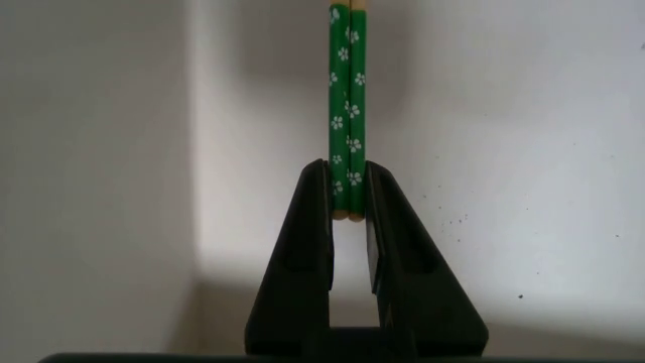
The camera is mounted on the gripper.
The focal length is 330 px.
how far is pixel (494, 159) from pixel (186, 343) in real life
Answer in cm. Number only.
23.5
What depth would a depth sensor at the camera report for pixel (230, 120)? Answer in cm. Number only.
20.6
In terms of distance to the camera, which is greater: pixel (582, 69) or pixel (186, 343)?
pixel (186, 343)
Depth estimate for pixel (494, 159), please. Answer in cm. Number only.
20.1
